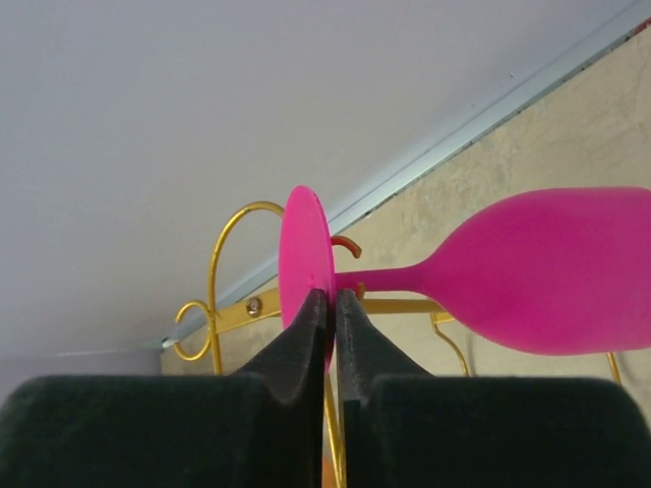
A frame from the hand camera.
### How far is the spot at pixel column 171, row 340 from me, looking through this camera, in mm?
About 1024 millimeters.

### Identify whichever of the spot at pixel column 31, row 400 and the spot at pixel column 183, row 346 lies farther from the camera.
The spot at pixel column 183, row 346.

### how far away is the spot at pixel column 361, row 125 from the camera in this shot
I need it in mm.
About 468 millimeters.

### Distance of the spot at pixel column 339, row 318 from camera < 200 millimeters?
Yep.

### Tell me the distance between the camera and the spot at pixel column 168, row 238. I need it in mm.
About 581 millimeters.

